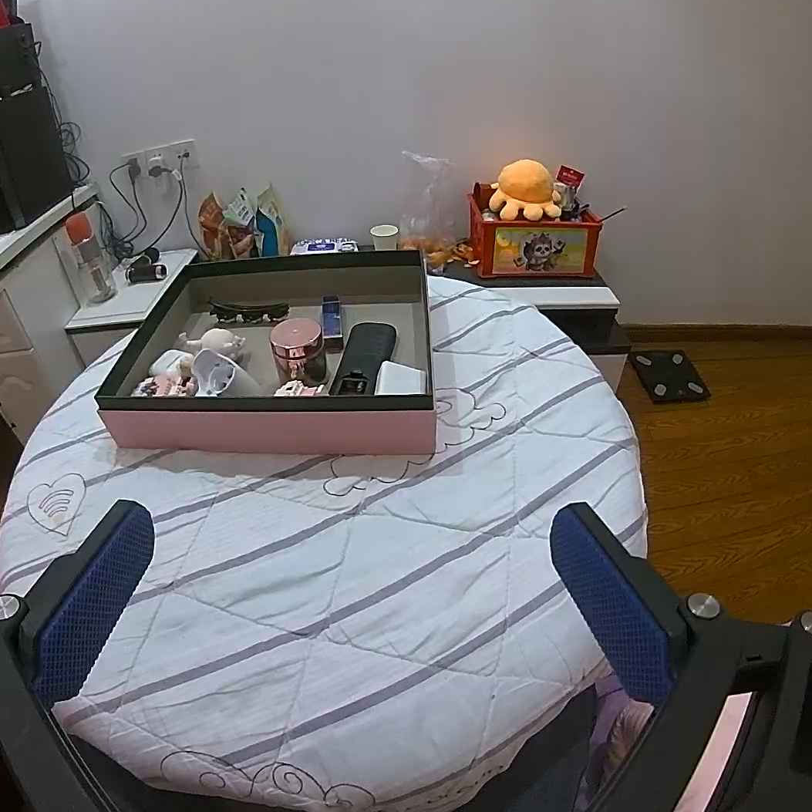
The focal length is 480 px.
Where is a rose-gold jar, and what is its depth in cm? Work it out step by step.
Pixel: (295, 339)
Edges: (274, 356), (324, 349)
Span in the image = sqrt((324 - 274)^2 + (356 - 349)^2) = 50 px
Actual span: about 4.1 cm
Distance = focal length * actual span / span in the image = 480 * 4.1 / 50 = 39.4 cm
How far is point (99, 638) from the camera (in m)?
0.074
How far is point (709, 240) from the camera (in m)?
1.174
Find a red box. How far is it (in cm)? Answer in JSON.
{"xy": [518, 248], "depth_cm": 105.7}
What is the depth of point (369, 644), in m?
0.233
